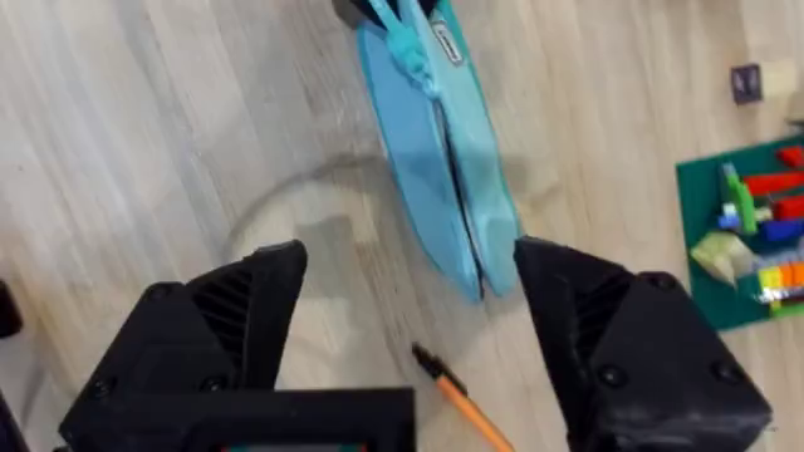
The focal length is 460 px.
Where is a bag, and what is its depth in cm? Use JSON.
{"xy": [439, 163], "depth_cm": 29.1}
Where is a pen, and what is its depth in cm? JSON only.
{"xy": [459, 396], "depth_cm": 40.3}
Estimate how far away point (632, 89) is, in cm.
38.3
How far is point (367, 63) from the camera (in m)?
0.336
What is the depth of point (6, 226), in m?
0.357
